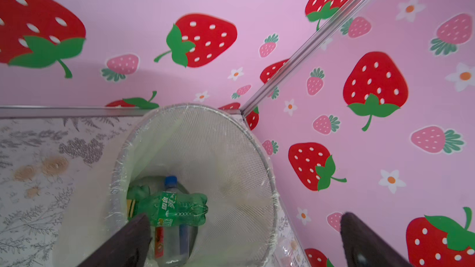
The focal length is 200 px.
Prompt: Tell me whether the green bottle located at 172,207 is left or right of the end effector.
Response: left

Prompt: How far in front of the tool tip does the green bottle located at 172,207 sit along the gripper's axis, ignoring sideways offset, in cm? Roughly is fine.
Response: 18

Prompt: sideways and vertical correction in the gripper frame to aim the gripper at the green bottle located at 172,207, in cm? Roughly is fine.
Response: left 14 and down 23

